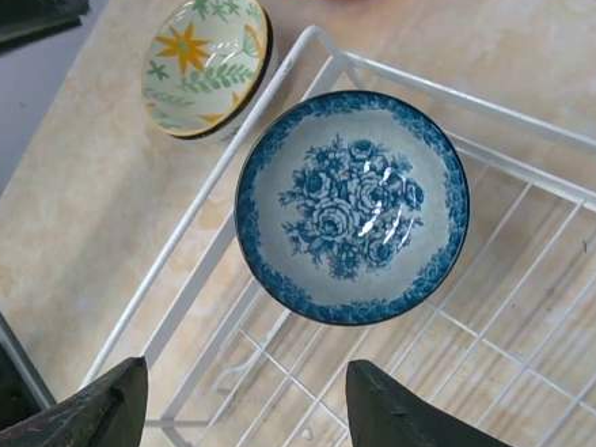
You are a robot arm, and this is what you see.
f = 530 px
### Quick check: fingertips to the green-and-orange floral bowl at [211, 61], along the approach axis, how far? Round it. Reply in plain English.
Close to 36 cm.

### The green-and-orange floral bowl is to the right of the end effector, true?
No.

